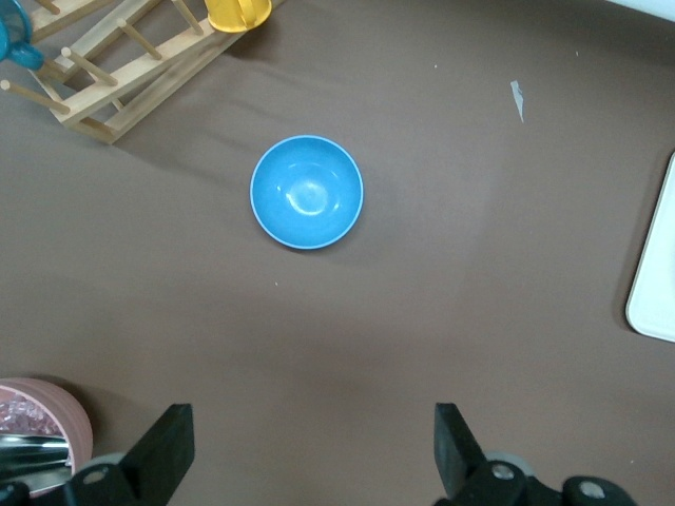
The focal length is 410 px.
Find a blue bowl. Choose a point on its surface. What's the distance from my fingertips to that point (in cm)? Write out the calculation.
Where the fingertips would meet: at (315, 412), depth ≈ 16.4 cm
Blue bowl: at (306, 181), depth ≈ 52.2 cm
Forward = object depth - fingertip depth = 52.2 - 16.4 = 35.8 cm
Right of the fingertips ≈ -3.4 cm
Down from the fingertips ≈ -15.9 cm
Straight-line distance = √(forward² + right² + down²) = √(35.8² + (-3.4)² + (-15.9)²) = 39.3 cm
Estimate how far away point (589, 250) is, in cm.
54.4
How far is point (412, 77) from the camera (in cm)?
52.9
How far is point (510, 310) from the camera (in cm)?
54.8
